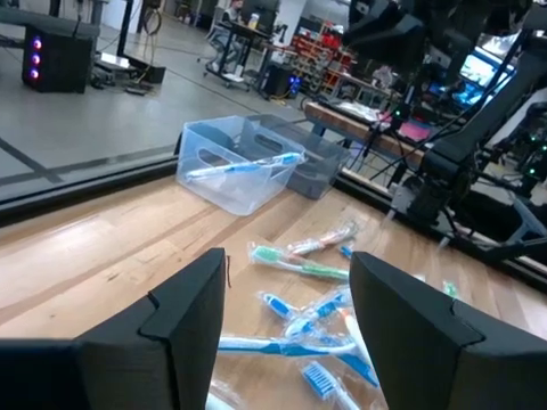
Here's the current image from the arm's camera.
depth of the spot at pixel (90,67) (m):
3.29
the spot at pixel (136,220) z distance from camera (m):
0.41
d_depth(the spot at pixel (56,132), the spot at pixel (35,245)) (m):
2.15
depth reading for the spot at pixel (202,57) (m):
5.40
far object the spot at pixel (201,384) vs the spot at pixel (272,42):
spot at pixel (272,42)
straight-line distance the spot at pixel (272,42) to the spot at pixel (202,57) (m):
1.12
